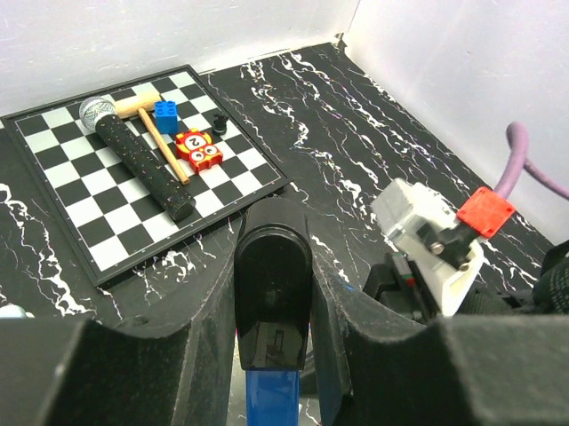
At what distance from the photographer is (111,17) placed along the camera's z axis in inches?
20.14

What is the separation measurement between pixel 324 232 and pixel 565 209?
442mm

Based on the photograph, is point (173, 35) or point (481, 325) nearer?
point (481, 325)

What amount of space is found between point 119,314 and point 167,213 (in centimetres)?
13.8

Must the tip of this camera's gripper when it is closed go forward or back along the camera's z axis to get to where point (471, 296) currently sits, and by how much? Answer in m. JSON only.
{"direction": "forward", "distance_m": 0.073}

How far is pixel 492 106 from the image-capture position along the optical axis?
63.7 cm

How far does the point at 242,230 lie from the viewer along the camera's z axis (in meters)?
0.126

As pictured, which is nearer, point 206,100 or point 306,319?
point 306,319

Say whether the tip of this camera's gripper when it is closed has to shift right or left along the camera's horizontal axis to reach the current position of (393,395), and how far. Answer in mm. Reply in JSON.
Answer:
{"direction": "right", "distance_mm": 19}

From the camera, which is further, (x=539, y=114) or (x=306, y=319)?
(x=539, y=114)

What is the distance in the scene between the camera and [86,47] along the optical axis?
522 mm

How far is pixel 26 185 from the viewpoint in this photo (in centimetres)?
48.0

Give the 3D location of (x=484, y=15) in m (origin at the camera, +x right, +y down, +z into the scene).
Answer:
(0.358, -0.347, 0.595)

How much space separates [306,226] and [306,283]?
21 millimetres

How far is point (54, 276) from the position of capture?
42.5 cm

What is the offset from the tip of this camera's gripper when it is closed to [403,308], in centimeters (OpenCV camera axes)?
(7.3, 3.4, 4.8)

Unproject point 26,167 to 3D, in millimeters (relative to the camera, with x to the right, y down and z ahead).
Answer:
(-362, -70, 494)

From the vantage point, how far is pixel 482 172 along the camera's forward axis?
2.248 feet

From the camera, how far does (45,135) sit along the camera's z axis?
506mm

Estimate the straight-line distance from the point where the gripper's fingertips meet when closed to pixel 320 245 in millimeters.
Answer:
381

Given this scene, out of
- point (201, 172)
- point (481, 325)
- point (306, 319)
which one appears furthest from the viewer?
point (201, 172)

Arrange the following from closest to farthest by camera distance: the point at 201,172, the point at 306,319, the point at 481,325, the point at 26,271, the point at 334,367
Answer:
1. the point at 481,325
2. the point at 334,367
3. the point at 306,319
4. the point at 26,271
5. the point at 201,172

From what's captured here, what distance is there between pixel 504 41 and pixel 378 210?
0.586 meters

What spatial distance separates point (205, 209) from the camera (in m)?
0.494

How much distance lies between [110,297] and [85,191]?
15.3 centimetres

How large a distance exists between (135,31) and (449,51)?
1.872 ft

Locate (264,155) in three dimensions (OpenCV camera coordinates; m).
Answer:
(-0.022, -0.098, 0.571)
